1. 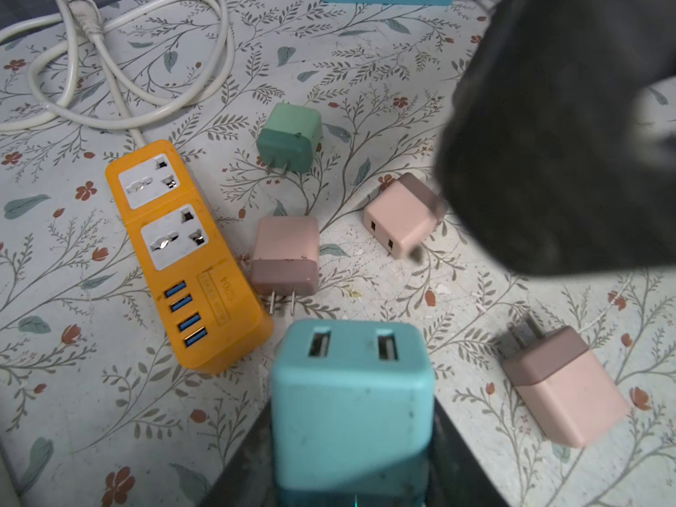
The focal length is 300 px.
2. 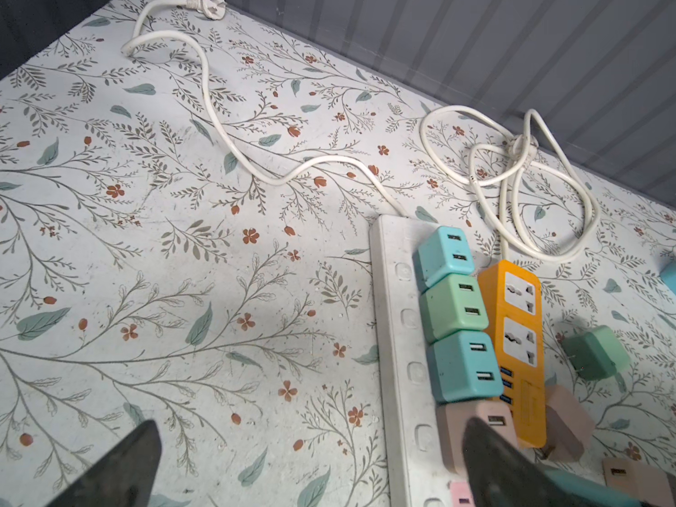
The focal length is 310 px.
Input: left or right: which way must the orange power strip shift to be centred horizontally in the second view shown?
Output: left
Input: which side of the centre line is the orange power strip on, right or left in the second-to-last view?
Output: left
